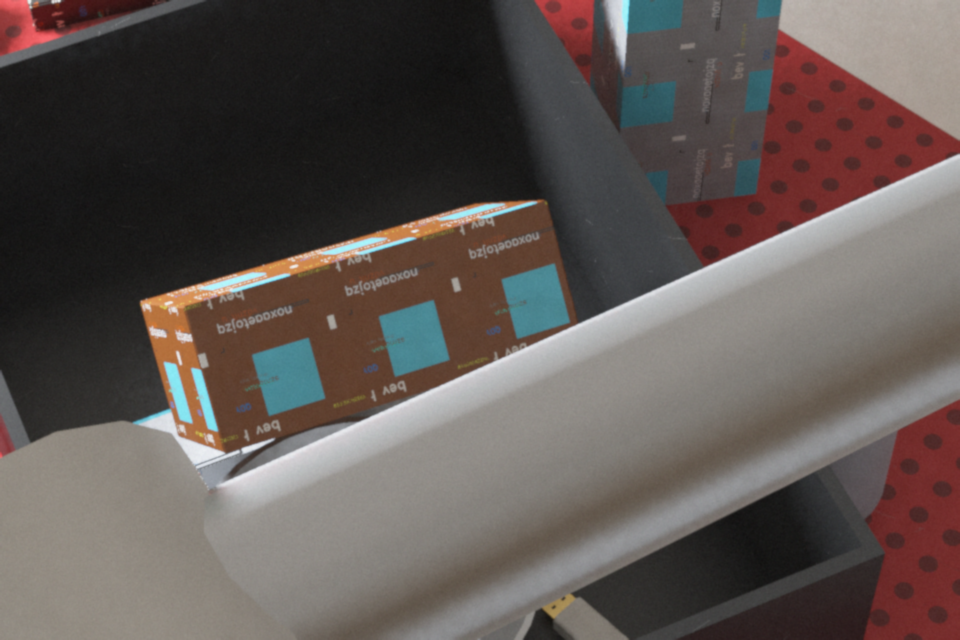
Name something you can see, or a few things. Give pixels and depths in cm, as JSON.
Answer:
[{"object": "box", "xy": [358, 323], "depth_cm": 101.4}]

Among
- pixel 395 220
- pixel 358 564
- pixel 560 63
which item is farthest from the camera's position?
pixel 395 220

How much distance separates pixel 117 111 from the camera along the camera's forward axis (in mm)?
1190

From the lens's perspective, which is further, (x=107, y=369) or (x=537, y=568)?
(x=107, y=369)

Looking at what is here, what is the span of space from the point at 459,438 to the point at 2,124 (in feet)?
2.071

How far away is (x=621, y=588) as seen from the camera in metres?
1.105

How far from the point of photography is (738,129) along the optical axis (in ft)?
3.937

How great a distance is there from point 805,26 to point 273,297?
163.1 centimetres

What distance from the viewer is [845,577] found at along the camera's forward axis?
0.982 m

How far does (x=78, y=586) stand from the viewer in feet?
1.768

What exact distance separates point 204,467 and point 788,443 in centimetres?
51.1

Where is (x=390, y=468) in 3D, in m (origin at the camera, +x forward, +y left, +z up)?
(0.577, 0.021, -0.035)

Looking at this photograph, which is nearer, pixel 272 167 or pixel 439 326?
pixel 439 326

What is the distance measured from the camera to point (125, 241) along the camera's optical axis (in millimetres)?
1222

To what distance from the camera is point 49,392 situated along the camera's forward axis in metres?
1.169

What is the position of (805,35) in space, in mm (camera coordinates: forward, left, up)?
(2543, -336, 294)

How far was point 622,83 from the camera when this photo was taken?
1.161 m

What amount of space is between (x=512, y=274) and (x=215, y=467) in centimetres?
16.4
